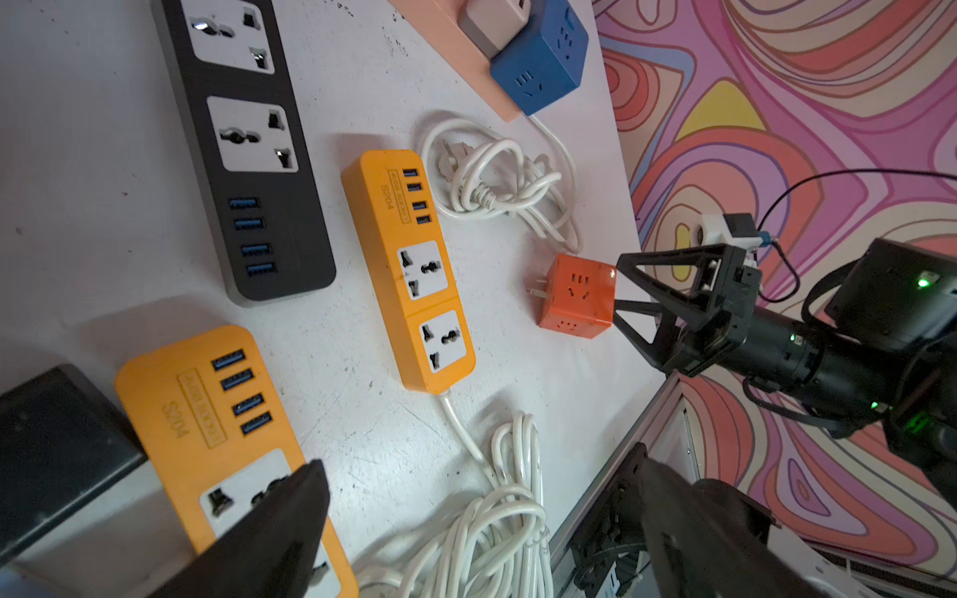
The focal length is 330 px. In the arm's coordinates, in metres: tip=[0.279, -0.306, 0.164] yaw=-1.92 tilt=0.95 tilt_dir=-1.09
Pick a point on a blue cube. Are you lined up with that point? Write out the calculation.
Blue cube: at (536, 69)
Spot straight below the gripper: (311, 417)
Gap right in the image ≈ 0.137 m
Gap up in the image ≈ 0.263 m
Image right, in the arm's axes = (cos(yaw), sin(yaw)) = (cos(-1.92), sin(-1.92)) = (-0.342, -0.940)
Image up, in the arm's axes = (-sin(yaw), cos(yaw)) = (0.940, -0.342)
Move = gap right · image right + gap up · image up = 0.137 · (-0.342, -0.940) + 0.263 · (0.940, -0.342) = (0.200, -0.219) m
Target = tip + move = (0.279, -0.306) + (0.200, -0.219) = (0.479, -0.525) m
Length of the move = √(0.200² + (-0.219)²) = 0.297 m
Lined up (within 0.02 m)? 0.297 ≥ 0.02, so no
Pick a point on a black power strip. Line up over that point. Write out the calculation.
Black power strip: at (221, 42)
Spot straight below the gripper: (311, 417)
Gap right in the image ≈ -0.067 m
Gap up in the image ≈ 0.178 m
Image right, in the arm's axes = (cos(yaw), sin(yaw)) = (cos(-1.92), sin(-1.92)) = (-0.342, -0.940)
Image up, in the arm's axes = (-sin(yaw), cos(yaw)) = (0.940, -0.342)
Move = gap right · image right + gap up · image up = -0.067 · (-0.342, -0.940) + 0.178 · (0.940, -0.342) = (0.190, 0.002) m
Target = tip + move = (0.279, -0.306) + (0.190, 0.002) = (0.469, -0.304) m
Length of the move = √(0.190² + 0.002²) = 0.190 m
Lined up before the move (within 0.02 m)? 0.190 ≥ 0.02, so no
